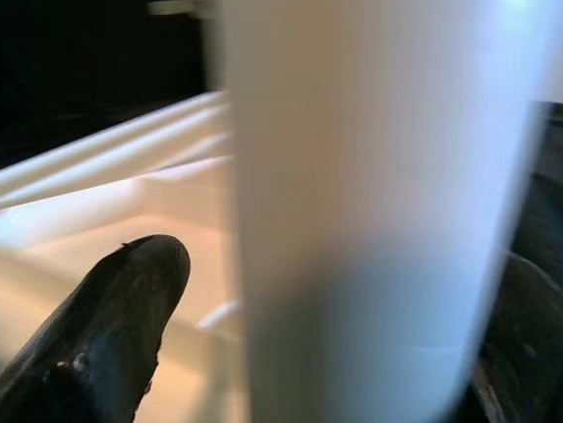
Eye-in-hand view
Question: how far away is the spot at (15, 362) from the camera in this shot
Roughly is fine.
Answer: Approximately 65 millimeters.

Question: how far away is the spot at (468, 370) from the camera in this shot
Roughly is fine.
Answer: Approximately 67 millimeters.

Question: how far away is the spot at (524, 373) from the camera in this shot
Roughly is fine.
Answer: Approximately 65 millimeters.

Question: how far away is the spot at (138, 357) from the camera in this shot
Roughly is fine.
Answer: Approximately 78 millimeters.

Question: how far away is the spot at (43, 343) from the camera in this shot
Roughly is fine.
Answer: Approximately 65 millimeters.

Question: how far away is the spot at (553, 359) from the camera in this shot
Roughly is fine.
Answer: Approximately 62 millimeters.

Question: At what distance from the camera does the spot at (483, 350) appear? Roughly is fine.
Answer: About 67 millimeters from the camera.

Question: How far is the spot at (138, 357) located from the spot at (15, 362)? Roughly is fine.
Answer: Best guess: 21 millimeters.

